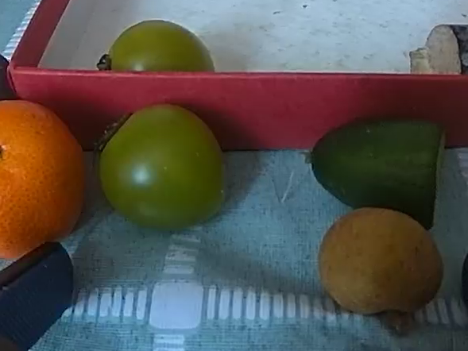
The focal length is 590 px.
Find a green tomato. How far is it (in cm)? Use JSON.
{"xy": [163, 162], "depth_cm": 14.5}
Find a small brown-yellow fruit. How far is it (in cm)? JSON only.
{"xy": [379, 263], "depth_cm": 12.7}
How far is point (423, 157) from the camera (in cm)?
14.5
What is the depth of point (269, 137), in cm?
17.5
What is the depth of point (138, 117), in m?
0.152
